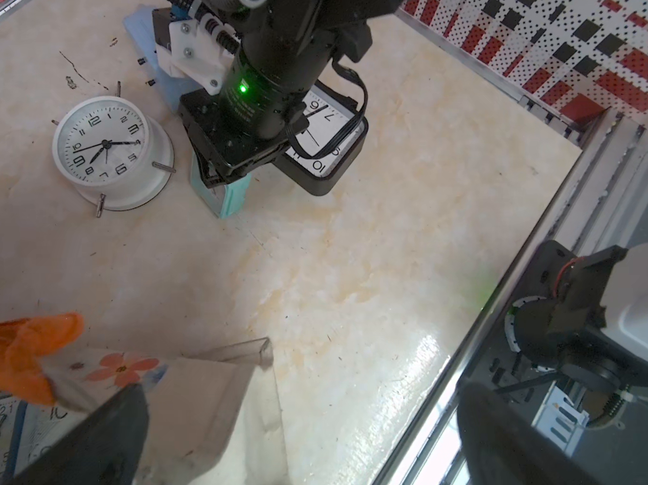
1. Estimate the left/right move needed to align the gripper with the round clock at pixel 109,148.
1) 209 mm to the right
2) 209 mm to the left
2) 209 mm to the left
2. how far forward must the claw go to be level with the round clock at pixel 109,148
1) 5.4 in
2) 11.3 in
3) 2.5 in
2) 11.3 in
